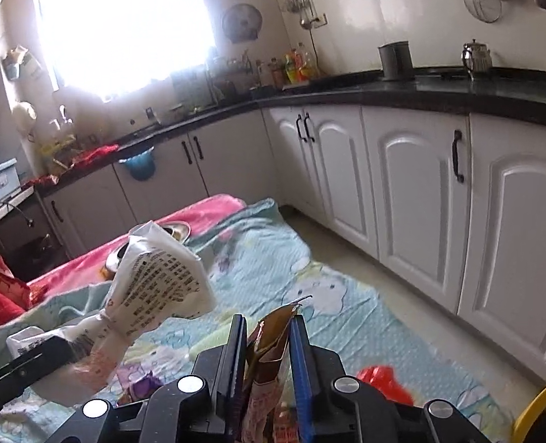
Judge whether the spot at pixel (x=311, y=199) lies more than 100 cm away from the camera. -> yes
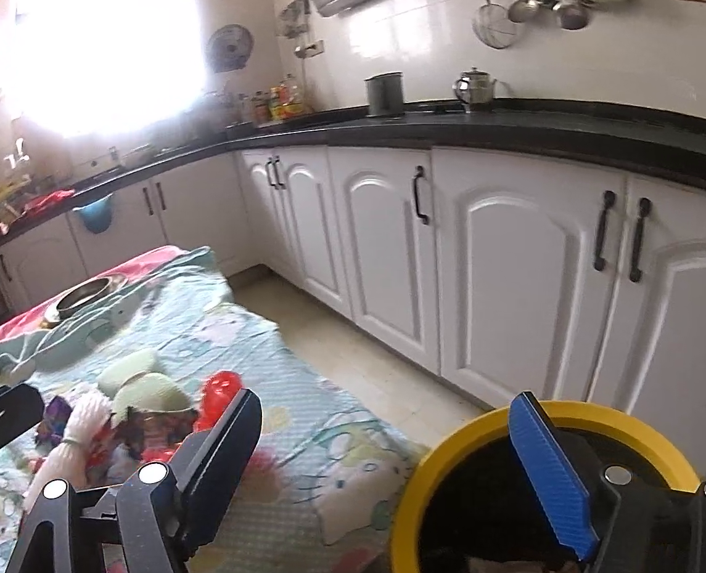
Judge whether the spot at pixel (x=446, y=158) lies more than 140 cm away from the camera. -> no
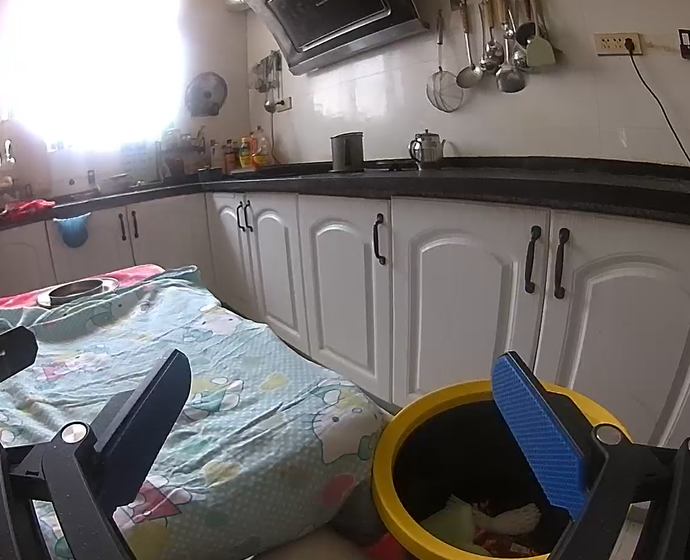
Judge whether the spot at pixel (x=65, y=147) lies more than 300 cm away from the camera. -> no
